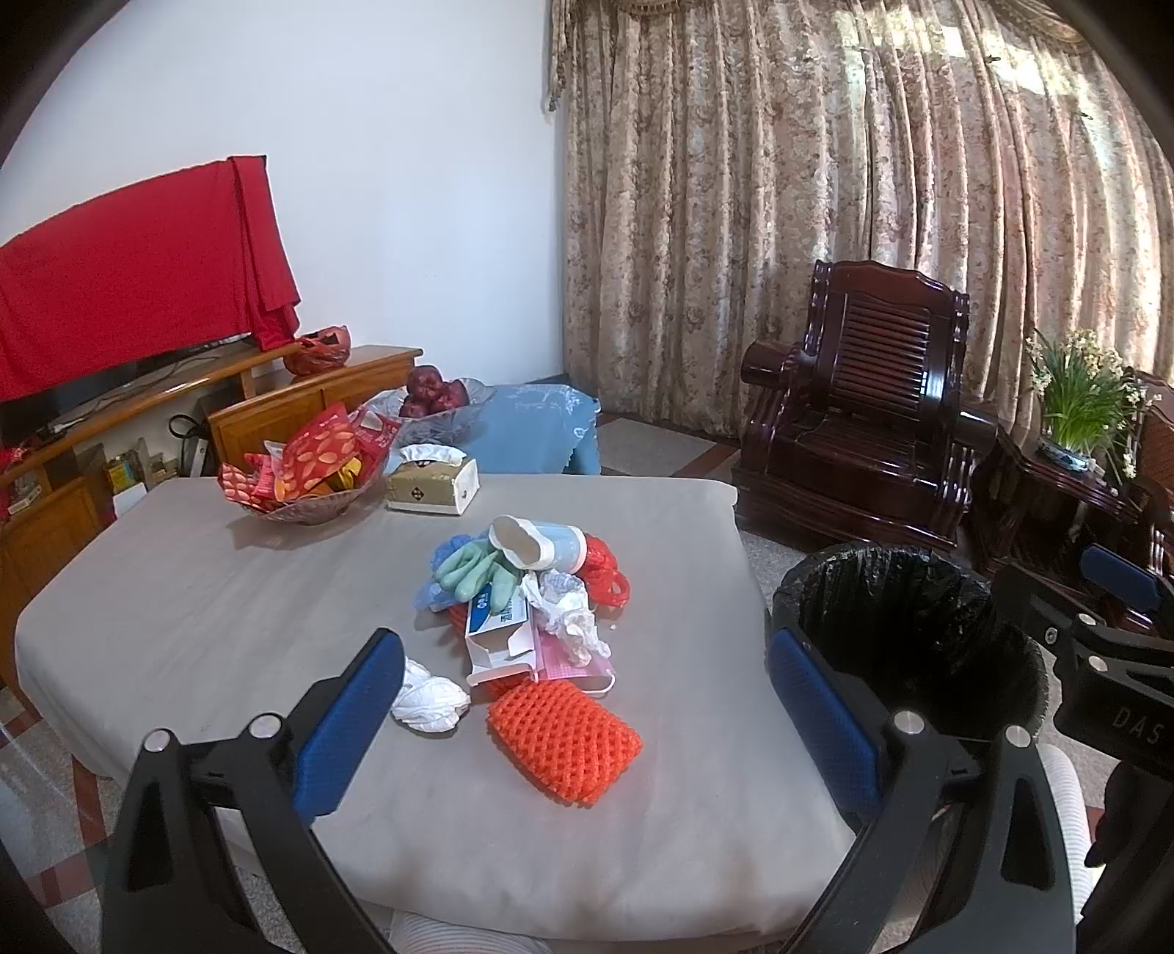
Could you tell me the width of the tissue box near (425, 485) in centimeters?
About 7.5 cm.
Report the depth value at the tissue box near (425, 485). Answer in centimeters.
About 59.0 cm.
